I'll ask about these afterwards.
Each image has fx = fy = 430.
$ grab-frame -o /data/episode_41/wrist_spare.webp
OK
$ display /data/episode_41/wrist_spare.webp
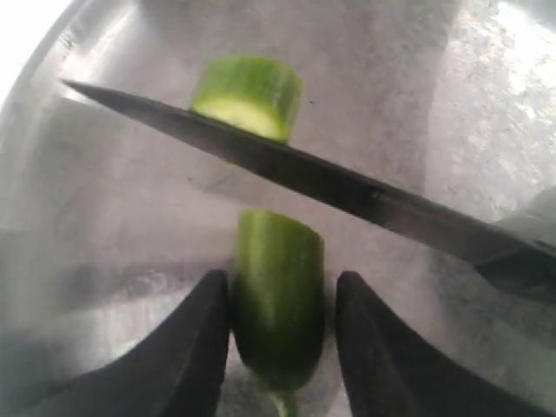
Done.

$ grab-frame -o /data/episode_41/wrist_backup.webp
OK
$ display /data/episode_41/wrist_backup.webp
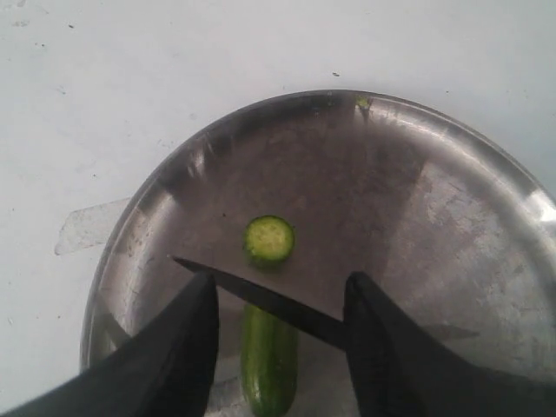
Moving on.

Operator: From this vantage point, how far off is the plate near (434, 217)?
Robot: The distance between the lens and the plate near (434, 217) is 241 millimetres.
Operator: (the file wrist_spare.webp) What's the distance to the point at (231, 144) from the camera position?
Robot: The distance from the camera to the point at (231, 144) is 124 millimetres.
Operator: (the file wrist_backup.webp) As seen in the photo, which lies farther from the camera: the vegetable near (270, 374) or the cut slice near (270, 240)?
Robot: From the camera's viewpoint, the farther of the vegetable near (270, 374) and the cut slice near (270, 240) is the cut slice.
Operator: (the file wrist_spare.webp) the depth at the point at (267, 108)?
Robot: Measured from the camera, the point at (267, 108) is 116 millimetres away.
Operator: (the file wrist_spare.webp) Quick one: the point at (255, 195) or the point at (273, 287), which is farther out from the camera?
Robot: Of the point at (273, 287) and the point at (255, 195), the more remote from the camera is the point at (255, 195).
